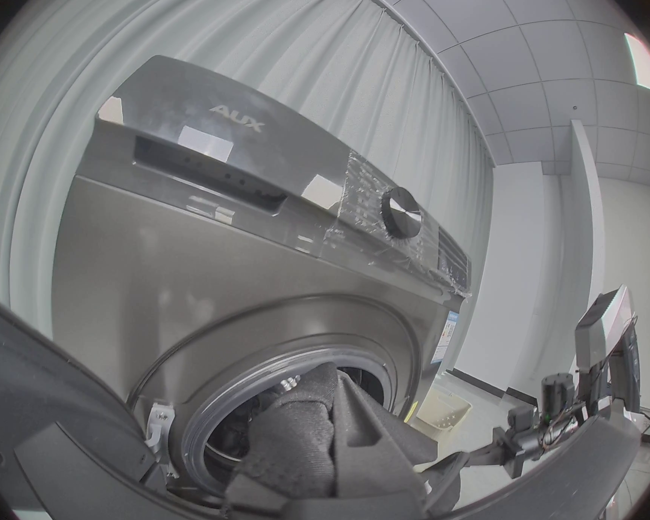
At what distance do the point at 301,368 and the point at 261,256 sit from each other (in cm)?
12.3

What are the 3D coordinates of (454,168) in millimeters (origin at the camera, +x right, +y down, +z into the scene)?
(1086, -776, 1374)

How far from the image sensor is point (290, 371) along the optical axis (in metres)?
0.18

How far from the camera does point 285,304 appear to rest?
173 mm

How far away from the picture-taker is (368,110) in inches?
34.16

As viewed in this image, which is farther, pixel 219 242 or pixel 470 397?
pixel 470 397

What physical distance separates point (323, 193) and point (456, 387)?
253.3cm

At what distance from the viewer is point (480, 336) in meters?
1.79

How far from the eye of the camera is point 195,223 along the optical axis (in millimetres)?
122

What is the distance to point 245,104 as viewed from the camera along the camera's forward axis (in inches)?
5.04

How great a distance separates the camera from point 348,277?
19.5 centimetres

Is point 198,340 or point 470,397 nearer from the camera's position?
point 198,340

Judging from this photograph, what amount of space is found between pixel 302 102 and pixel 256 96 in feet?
2.54

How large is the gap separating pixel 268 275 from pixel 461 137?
2.26m

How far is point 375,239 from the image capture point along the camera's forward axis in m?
0.20

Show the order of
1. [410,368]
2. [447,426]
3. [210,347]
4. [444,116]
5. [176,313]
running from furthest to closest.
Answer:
[444,116] > [447,426] > [410,368] > [210,347] > [176,313]

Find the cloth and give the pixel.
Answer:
(292,439)

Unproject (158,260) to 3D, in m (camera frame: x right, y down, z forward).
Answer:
(-0.118, -0.001, 0.112)
